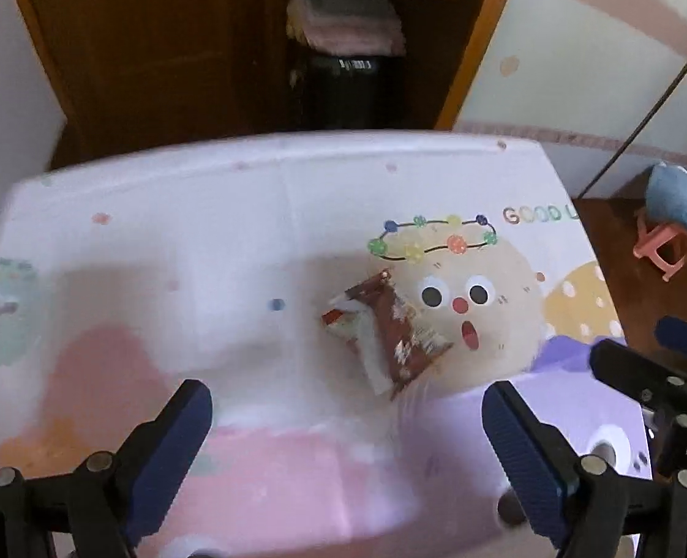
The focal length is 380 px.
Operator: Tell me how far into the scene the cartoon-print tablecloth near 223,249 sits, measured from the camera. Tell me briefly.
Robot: Roughly 11.9 inches.
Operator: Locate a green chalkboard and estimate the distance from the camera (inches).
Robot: There isn't a green chalkboard in this view.
